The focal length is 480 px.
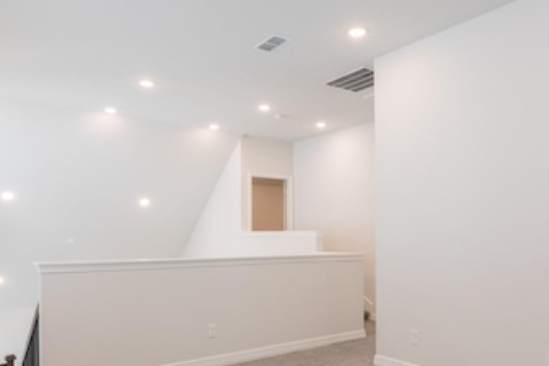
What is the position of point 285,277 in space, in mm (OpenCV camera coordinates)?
(130, 1016, 5006)

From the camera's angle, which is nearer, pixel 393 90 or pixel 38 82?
pixel 393 90

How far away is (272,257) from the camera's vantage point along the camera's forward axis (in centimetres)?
490

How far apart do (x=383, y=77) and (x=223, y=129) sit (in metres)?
3.69

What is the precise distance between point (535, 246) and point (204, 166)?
18.8ft

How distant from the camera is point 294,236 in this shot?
6762 mm

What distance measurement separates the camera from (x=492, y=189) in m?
3.48

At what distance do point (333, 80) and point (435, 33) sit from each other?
142 centimetres

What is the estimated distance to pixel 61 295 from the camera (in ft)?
12.3

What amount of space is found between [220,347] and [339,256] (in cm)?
176

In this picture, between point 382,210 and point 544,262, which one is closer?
point 544,262

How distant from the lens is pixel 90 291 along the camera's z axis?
3859mm

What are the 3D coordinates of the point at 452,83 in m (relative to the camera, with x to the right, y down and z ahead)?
(1.43, -0.79, 3.83)

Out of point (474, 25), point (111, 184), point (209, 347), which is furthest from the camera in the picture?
point (111, 184)

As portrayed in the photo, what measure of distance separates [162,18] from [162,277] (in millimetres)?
2137

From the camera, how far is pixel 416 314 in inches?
155

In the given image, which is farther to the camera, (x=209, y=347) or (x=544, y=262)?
(x=209, y=347)

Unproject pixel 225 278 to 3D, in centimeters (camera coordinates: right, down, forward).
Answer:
(-47, 94, 460)

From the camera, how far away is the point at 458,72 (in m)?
3.79

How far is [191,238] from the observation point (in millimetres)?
9083

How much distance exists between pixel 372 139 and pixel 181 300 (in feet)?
12.8

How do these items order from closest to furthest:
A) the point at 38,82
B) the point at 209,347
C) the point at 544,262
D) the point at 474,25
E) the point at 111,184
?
the point at 544,262 → the point at 474,25 → the point at 209,347 → the point at 38,82 → the point at 111,184

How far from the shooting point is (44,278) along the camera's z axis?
3.69 metres
